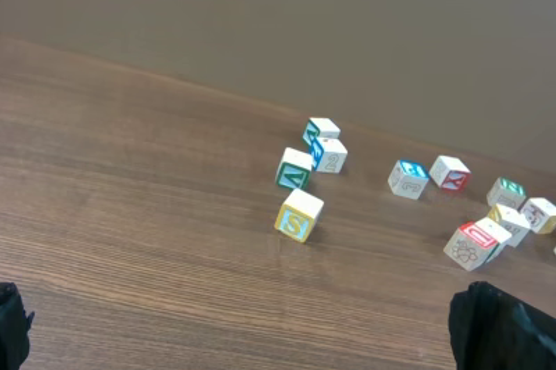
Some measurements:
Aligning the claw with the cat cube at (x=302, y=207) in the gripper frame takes 48 mm right and 144 mm down.
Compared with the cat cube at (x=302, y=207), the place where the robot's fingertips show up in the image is lower.
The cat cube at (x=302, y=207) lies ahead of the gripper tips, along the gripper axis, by 253 mm.
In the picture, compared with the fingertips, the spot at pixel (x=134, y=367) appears lower.
